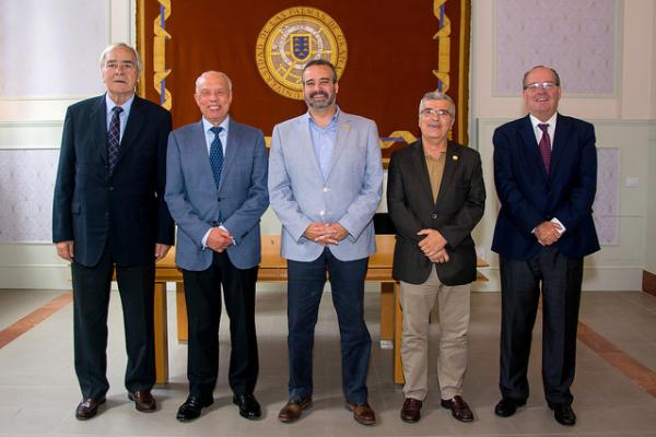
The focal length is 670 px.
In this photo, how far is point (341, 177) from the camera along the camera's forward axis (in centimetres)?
303

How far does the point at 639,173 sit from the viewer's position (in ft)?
20.3

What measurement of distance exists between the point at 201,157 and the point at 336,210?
2.22 feet

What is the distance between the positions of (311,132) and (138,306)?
3.93 feet

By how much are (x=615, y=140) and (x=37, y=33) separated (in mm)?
5363

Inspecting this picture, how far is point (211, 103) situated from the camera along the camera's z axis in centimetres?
311

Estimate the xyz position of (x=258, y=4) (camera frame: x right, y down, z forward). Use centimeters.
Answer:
(-62, -190, 594)

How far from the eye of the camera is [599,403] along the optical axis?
3.44 m

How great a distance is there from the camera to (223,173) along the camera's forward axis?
3117 mm

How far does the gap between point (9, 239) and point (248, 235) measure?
13.5 feet

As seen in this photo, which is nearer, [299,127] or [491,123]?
[299,127]

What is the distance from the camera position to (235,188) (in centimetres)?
313

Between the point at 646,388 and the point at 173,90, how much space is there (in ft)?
14.6

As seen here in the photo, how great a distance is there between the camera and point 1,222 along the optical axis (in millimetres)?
6285

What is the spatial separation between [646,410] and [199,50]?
14.9 feet

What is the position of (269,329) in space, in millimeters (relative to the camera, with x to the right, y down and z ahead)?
(-433, 822, 4965)

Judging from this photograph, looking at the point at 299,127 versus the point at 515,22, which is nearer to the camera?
the point at 299,127

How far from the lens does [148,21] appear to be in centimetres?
596

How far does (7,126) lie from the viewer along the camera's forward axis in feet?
20.1

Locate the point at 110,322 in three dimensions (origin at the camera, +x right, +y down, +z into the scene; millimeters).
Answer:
(-1654, 796, 5105)

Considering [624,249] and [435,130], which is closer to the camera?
[435,130]
